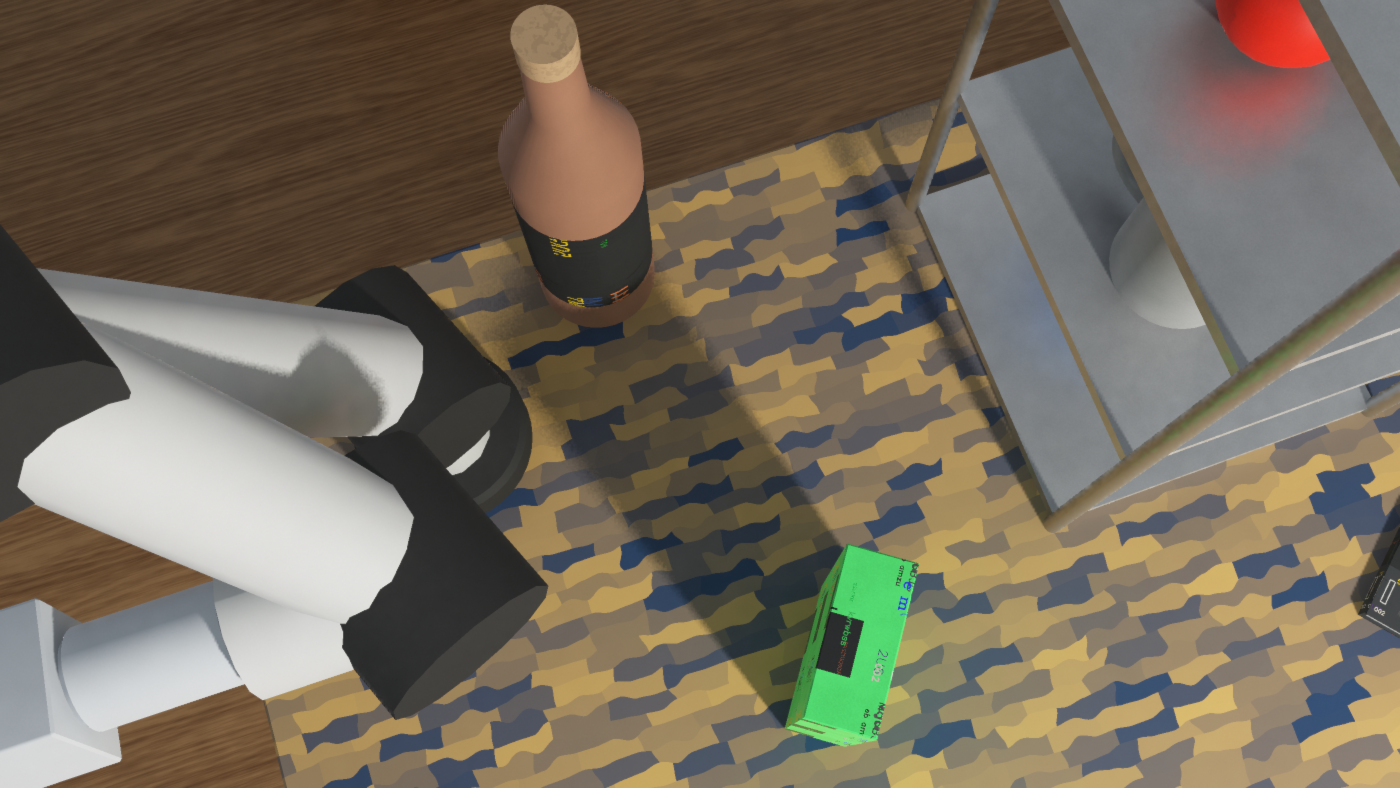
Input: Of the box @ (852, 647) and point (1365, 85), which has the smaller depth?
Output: Point (1365, 85)
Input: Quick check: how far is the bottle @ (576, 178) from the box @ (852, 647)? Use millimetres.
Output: About 273 millimetres
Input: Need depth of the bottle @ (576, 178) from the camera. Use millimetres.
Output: About 688 millimetres
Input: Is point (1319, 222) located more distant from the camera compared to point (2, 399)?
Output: Yes
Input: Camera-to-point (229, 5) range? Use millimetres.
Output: About 1759 millimetres
